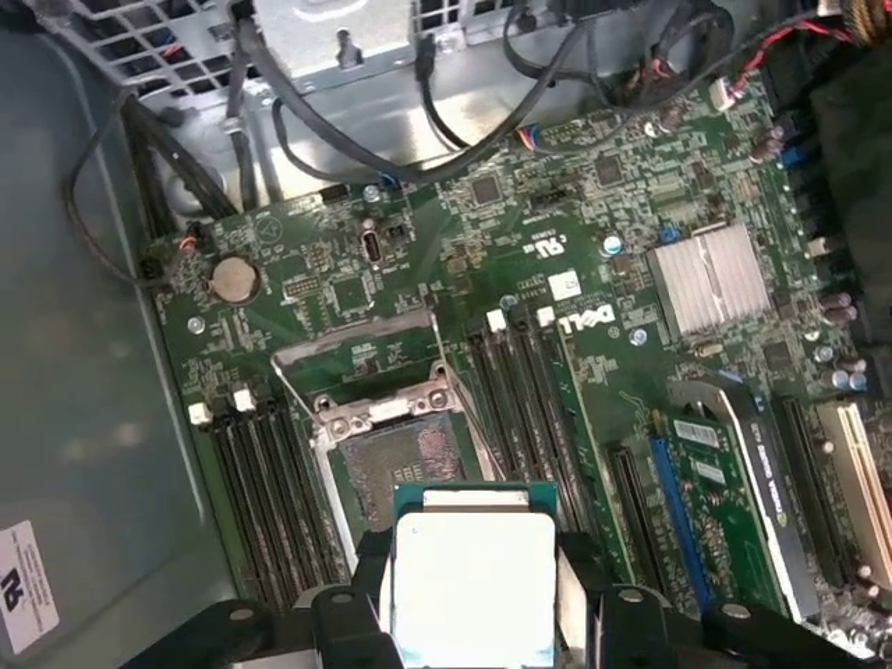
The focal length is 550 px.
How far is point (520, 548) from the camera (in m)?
0.14
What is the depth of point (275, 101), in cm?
27.3
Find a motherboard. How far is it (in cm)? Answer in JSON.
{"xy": [611, 321], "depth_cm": 26.1}
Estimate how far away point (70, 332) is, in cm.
19.6
